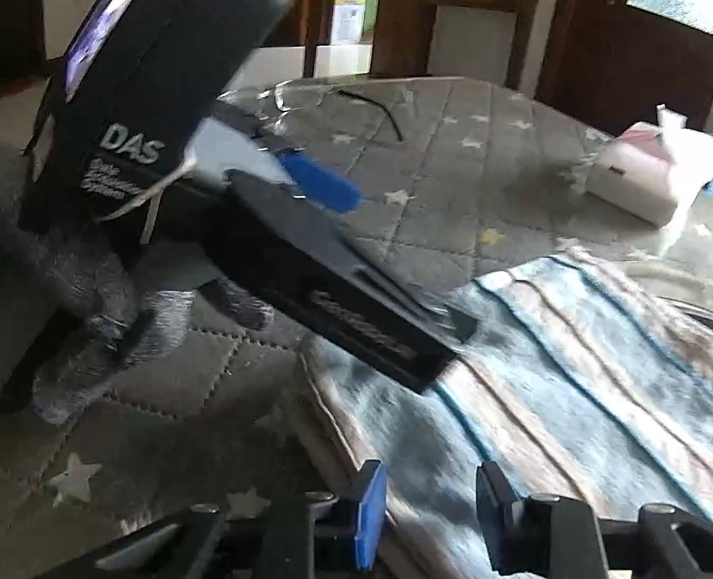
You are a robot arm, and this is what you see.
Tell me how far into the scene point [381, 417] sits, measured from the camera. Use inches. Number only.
7.2
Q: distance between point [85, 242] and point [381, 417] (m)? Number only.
0.116
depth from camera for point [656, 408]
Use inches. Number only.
8.0
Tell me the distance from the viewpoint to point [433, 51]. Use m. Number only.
2.789
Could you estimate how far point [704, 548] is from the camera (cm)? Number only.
6.1
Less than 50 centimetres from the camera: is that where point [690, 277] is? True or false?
true
